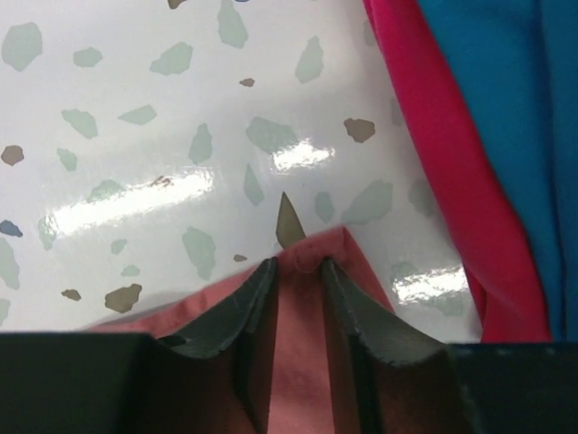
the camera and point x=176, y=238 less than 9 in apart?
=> Yes
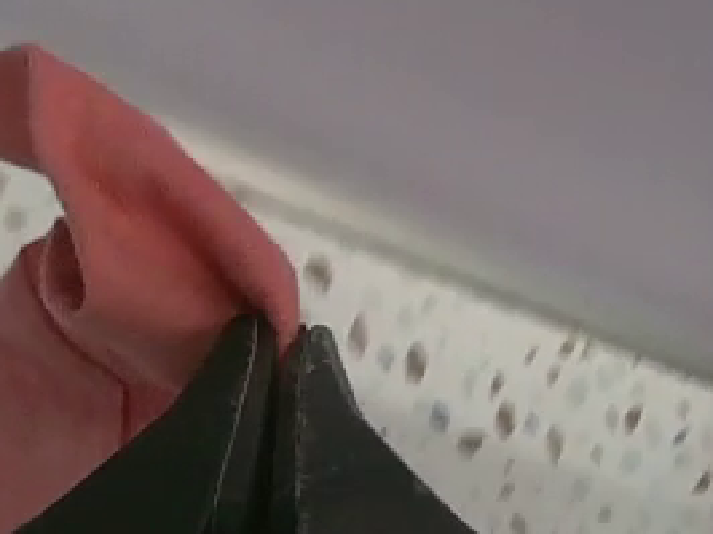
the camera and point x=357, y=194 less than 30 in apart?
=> Yes
